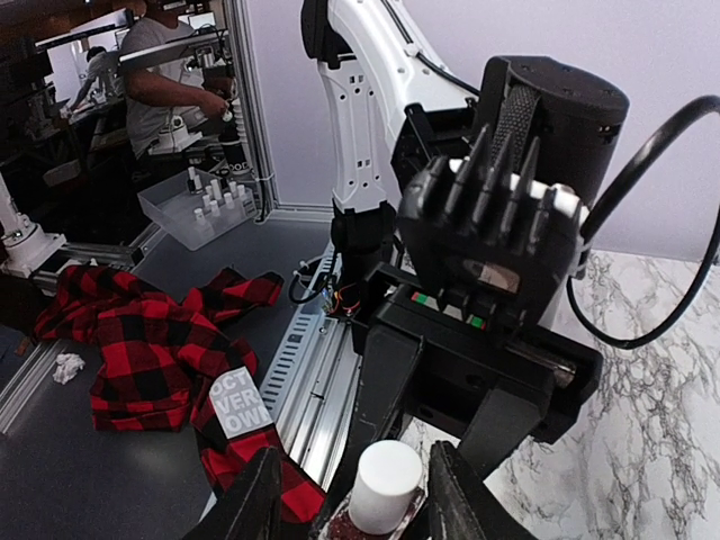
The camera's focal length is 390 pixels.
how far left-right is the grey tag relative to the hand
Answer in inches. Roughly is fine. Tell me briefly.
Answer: Roughly 4 in left for the grey tag.
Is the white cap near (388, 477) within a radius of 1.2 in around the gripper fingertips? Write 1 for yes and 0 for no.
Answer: 1
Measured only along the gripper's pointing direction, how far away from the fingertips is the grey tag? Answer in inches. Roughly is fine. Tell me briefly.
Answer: 8 in ahead.
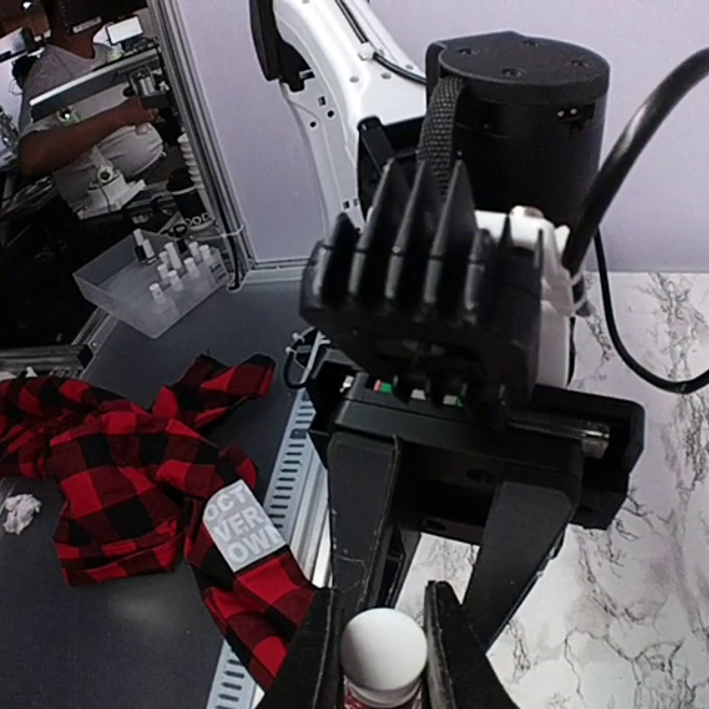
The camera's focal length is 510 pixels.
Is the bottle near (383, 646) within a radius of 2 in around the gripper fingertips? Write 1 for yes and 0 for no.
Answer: 1
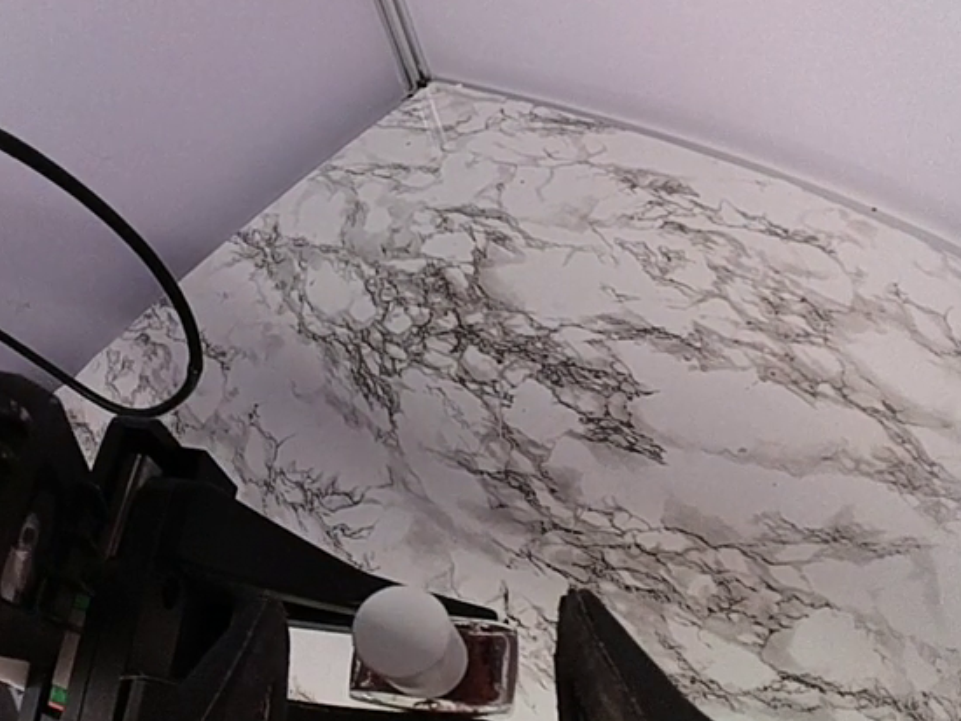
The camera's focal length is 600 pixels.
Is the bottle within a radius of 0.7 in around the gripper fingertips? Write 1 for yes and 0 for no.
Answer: 1
